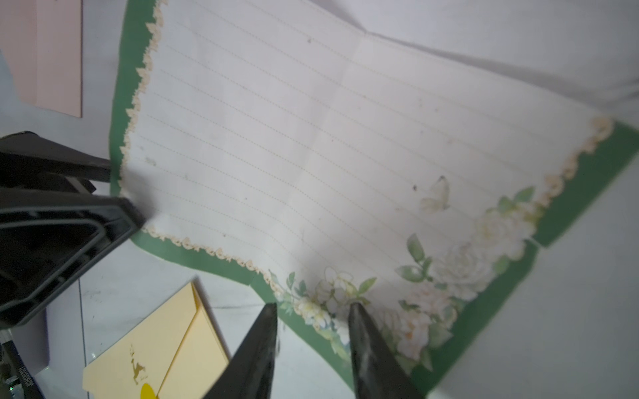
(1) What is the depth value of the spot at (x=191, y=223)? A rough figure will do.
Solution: 13 centimetres
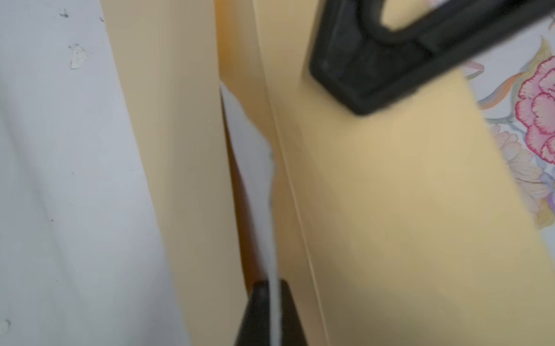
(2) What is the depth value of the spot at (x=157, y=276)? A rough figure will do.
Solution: 23 centimetres
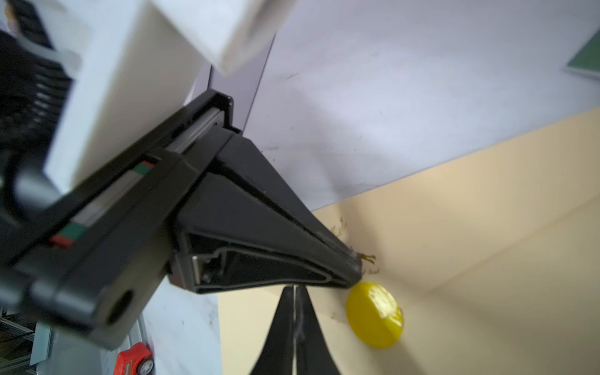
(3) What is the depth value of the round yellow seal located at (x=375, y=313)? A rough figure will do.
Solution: 9 centimetres
